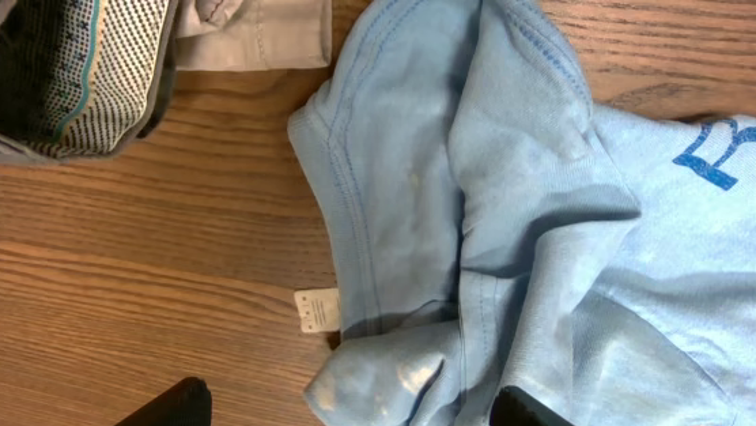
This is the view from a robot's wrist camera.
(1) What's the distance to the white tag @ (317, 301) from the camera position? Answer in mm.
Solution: About 239 millimetres
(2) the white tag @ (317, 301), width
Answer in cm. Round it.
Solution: About 2 centimetres
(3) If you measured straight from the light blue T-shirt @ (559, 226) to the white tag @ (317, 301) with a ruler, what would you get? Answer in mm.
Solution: About 125 millimetres
